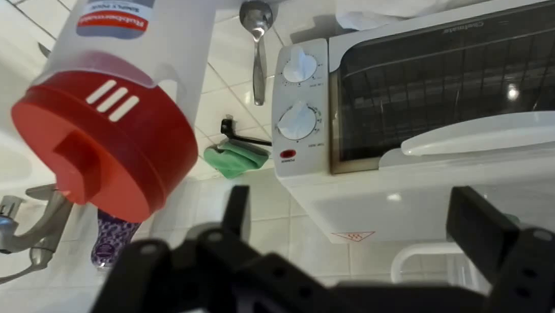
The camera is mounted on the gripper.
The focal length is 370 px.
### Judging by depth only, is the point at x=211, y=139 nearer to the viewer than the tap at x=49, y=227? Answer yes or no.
yes

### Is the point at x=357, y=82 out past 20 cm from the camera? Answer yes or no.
yes

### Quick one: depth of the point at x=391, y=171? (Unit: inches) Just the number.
13.2

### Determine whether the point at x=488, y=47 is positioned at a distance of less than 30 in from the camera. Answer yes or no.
yes

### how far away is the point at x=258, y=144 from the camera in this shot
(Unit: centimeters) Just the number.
70.4

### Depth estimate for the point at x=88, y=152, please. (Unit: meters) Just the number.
0.249

